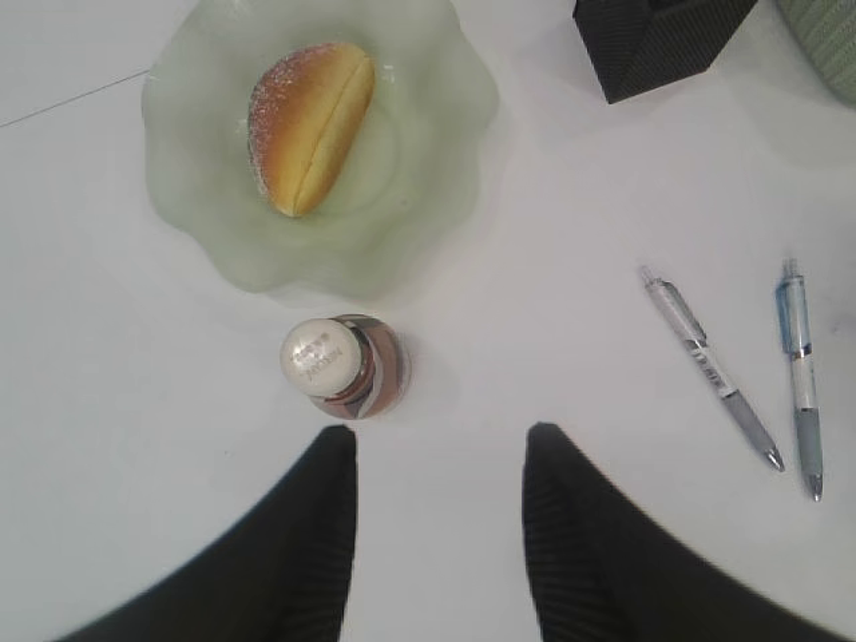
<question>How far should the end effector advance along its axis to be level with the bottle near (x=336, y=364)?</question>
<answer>13.9 cm</answer>
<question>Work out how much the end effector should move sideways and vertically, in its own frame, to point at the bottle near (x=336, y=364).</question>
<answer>Left by 4.1 cm, down by 4.8 cm</answer>
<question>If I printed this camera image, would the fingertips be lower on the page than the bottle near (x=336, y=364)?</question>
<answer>Yes</answer>
